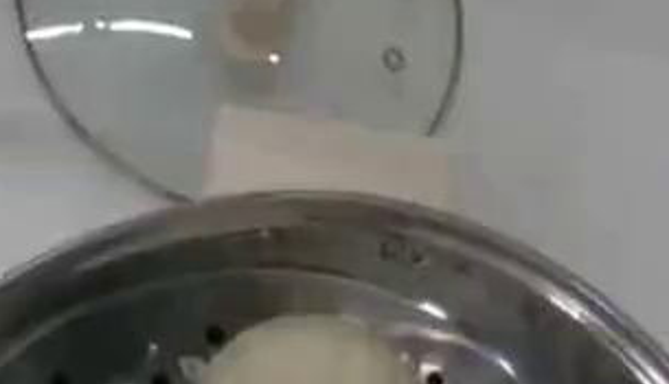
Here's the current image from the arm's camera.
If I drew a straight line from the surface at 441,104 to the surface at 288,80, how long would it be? 10.3 centimetres
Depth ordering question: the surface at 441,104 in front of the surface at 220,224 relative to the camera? no
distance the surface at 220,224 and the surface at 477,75 34.6 centimetres
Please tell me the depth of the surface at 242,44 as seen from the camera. 43.9 centimetres
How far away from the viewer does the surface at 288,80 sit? 45.5 centimetres
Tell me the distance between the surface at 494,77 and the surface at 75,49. 27.4 centimetres
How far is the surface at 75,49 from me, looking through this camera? 42.0 centimetres
